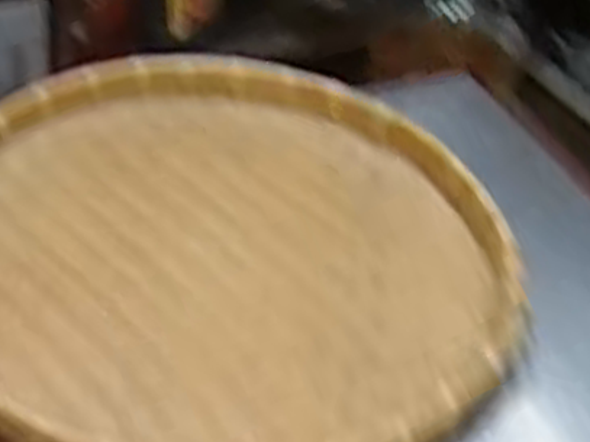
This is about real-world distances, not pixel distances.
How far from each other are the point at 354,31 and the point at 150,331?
1157 millimetres

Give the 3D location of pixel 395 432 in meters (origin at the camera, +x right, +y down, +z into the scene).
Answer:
(0.056, 0.123, 0.667)

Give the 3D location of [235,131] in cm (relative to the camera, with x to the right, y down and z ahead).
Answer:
(-4.8, -7.2, 87.9)

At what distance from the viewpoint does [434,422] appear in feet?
2.218

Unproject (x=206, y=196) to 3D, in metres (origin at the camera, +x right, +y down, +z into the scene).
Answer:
(-0.067, -0.019, 0.832)

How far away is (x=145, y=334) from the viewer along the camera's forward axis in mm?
749

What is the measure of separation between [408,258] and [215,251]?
0.450ft

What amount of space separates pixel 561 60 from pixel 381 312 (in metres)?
1.444

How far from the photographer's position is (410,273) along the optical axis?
2.650ft

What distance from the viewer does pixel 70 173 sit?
0.826 meters

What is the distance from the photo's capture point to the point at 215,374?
2.431 feet

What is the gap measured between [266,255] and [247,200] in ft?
0.165

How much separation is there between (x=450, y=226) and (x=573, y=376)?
0.131 metres

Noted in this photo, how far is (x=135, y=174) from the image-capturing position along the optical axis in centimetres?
83.8

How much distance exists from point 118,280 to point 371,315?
0.177 meters

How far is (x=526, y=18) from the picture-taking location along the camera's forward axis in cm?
200.0

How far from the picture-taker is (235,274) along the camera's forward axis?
31.19 inches

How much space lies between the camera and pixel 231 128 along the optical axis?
0.880m
